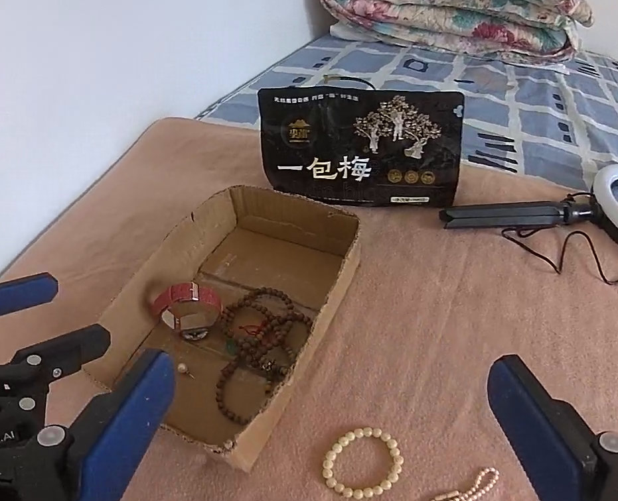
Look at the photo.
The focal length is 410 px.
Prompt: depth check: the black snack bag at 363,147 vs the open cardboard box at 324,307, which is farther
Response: The black snack bag

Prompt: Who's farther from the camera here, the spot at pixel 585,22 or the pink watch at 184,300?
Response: The spot at pixel 585,22

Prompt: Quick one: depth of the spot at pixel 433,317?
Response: 37.8 cm

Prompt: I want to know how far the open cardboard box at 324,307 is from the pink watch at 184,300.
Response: 12.2 cm

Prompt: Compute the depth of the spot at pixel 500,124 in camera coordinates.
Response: 67.6 cm

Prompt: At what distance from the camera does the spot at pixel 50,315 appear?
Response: 40.6 cm

